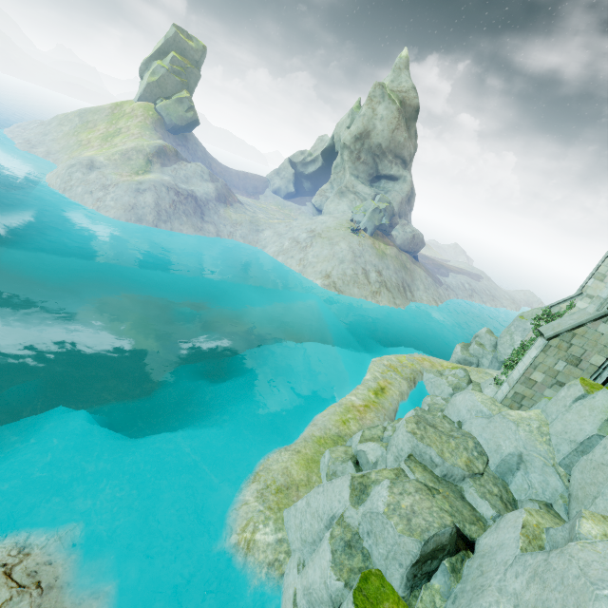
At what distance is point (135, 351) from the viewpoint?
2689 cm

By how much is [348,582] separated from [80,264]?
33.2 metres

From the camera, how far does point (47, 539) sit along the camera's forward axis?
897 centimetres

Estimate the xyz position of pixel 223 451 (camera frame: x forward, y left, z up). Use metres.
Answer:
(13.58, 3.59, -6.60)

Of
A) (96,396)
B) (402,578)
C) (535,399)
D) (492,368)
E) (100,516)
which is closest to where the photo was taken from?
(402,578)

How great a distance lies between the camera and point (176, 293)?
31.6m

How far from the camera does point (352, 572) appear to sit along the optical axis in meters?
8.00

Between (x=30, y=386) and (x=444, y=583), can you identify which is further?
(x=30, y=386)

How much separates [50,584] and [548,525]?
13052 mm

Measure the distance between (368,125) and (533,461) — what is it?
2007 inches

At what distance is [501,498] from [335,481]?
5.65 m

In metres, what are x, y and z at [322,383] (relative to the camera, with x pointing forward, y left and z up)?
(21.28, -1.30, -5.55)

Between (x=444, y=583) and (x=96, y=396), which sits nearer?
(x=444, y=583)

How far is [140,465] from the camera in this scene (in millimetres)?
11859

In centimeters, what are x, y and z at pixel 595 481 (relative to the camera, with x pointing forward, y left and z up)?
(855, -819, -499)

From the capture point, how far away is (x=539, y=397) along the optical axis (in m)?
13.0

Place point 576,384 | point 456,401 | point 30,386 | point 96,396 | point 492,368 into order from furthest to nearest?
point 492,368 → point 96,396 → point 30,386 → point 456,401 → point 576,384

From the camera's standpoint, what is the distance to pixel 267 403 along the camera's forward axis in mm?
17859

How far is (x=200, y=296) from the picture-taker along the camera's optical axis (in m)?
33.0

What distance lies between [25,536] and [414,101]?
62.3 m

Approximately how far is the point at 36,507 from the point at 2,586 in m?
2.68

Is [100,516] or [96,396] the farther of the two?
[96,396]

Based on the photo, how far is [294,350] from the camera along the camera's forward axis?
81.0ft
